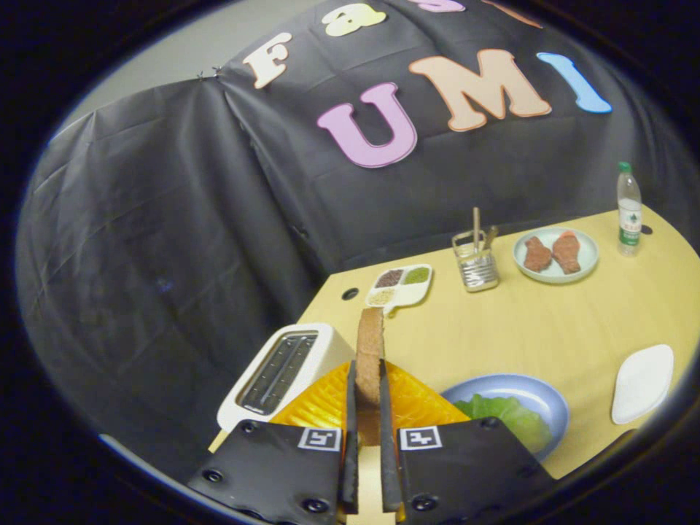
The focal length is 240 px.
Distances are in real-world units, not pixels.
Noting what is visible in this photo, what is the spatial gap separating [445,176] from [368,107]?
0.357 meters

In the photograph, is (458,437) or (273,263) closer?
(458,437)

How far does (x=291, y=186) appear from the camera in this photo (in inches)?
35.05

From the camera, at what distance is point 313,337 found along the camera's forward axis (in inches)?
11.45

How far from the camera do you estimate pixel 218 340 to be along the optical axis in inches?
28.94

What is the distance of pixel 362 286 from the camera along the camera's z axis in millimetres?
679

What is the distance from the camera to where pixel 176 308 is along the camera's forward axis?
2.133ft

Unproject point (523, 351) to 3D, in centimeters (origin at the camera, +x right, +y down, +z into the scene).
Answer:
(26.7, 15.8, 27.4)

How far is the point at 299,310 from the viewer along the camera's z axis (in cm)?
98.8

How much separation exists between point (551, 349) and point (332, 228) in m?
0.868

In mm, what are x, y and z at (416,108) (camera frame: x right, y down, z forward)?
(182, -528, 545)

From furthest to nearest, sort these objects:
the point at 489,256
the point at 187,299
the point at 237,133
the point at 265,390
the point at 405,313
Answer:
1. the point at 237,133
2. the point at 187,299
3. the point at 405,313
4. the point at 489,256
5. the point at 265,390

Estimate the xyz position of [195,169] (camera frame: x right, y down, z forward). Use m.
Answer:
(-0.598, -0.410, 0.707)

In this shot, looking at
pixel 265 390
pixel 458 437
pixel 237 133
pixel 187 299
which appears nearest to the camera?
pixel 458 437

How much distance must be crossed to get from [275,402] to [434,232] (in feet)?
2.445

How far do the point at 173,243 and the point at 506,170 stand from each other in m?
1.105

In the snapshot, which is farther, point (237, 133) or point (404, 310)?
point (237, 133)

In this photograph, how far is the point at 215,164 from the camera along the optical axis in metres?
0.776

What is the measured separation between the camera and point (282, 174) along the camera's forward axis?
2.864ft

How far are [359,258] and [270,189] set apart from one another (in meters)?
0.504

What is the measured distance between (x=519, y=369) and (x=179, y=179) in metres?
1.123

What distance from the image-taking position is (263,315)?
2.855ft

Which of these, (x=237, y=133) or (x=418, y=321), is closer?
(x=418, y=321)
